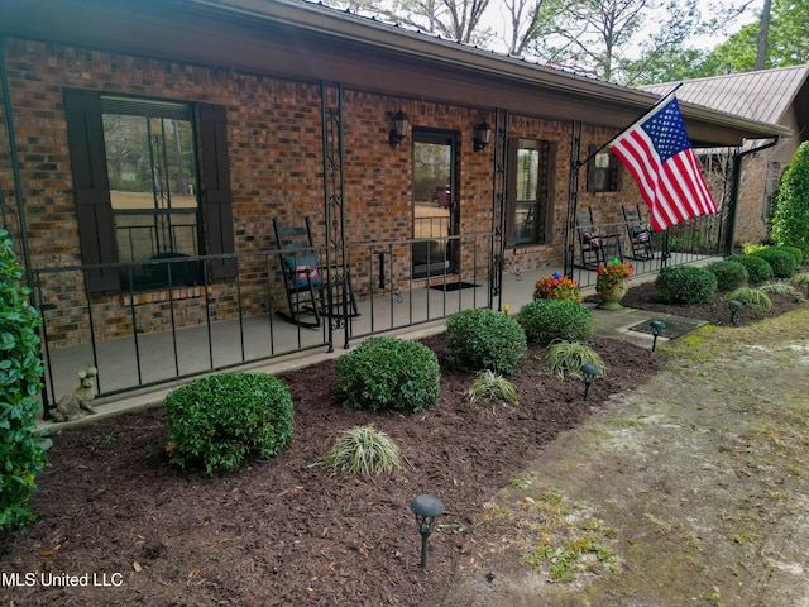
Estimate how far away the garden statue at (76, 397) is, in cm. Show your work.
Opposite edges: (79, 370), (79, 418)
Physical size ≈ 27.7 cm
Size in pixels = 418 - 370 = 48 px
Focal length ≈ 560 px
Distance = focal length · physical size / size in pixels = 560 · 27.7 / 48 = 323.2 cm
